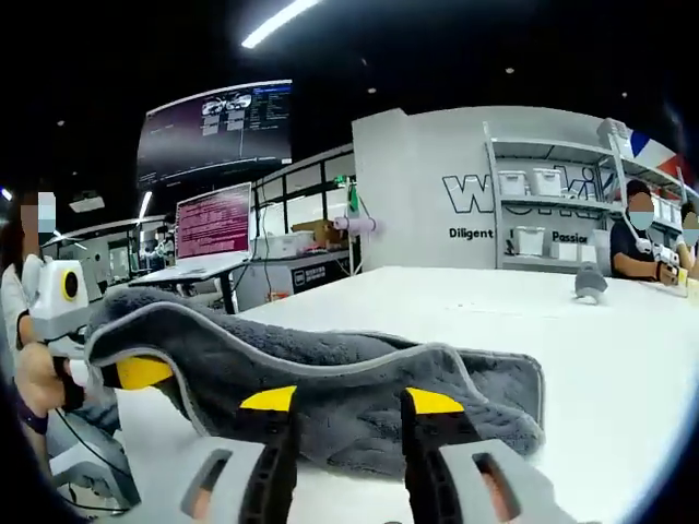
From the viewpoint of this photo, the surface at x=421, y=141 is 236.9cm away.
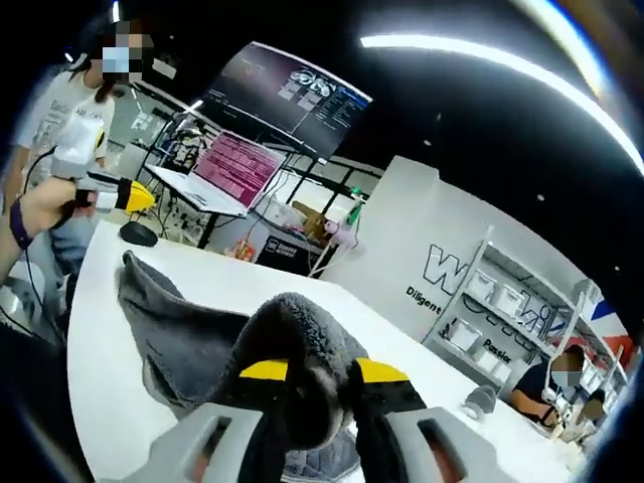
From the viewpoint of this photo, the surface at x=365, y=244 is 287.7cm away.
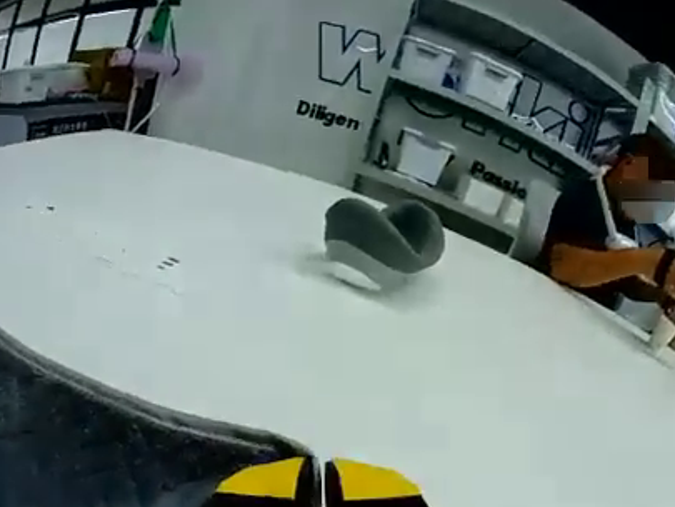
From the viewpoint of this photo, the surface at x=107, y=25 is 264.1cm away.
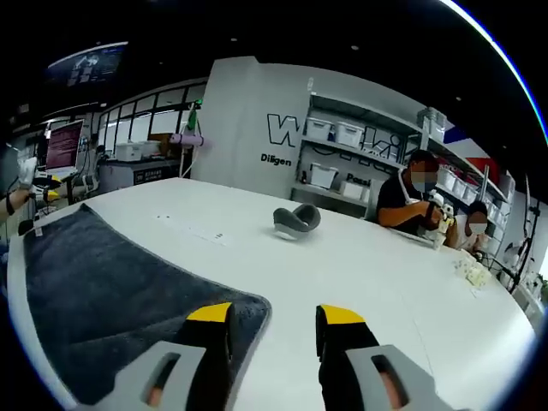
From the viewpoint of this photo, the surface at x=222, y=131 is 240.9cm away.
